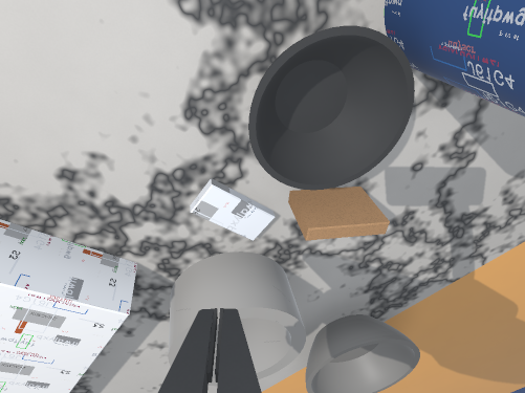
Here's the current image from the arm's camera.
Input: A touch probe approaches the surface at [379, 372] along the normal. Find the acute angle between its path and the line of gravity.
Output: 65°
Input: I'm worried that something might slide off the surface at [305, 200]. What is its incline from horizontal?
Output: 90°
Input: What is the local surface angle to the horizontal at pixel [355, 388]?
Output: 71°
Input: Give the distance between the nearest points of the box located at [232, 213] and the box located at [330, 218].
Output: 1.2 centimeters
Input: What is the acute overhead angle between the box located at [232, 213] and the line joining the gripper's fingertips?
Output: 38°
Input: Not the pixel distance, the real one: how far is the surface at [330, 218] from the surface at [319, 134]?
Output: 5.0 centimeters
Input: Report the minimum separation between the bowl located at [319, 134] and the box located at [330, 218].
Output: 2.3 centimeters
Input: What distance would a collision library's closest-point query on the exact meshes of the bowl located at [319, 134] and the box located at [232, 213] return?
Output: 4.0 centimeters
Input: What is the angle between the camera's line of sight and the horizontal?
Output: 52°
